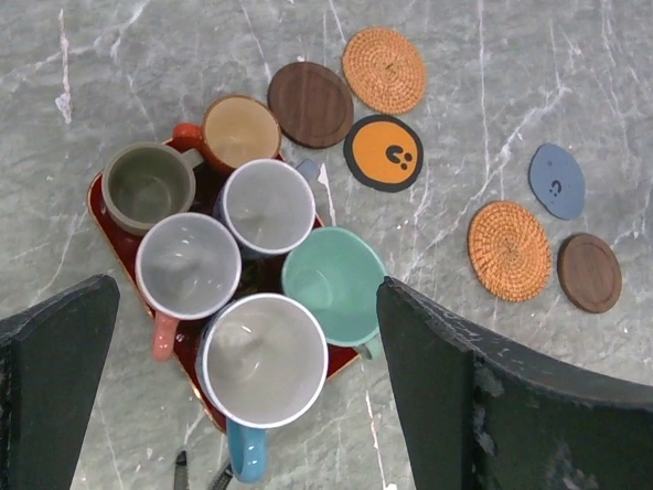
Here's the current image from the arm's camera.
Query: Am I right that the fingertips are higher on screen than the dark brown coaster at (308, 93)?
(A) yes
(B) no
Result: B
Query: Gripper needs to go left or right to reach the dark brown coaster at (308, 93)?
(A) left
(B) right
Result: B
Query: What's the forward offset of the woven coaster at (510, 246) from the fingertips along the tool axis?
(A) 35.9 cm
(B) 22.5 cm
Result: B
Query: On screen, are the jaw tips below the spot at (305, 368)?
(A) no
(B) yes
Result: A
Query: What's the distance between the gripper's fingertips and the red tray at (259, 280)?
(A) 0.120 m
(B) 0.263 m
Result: B
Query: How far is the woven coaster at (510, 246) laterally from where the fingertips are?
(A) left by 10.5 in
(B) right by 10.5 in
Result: B
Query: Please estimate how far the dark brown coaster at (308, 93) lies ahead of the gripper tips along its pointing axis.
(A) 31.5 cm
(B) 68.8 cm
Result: A
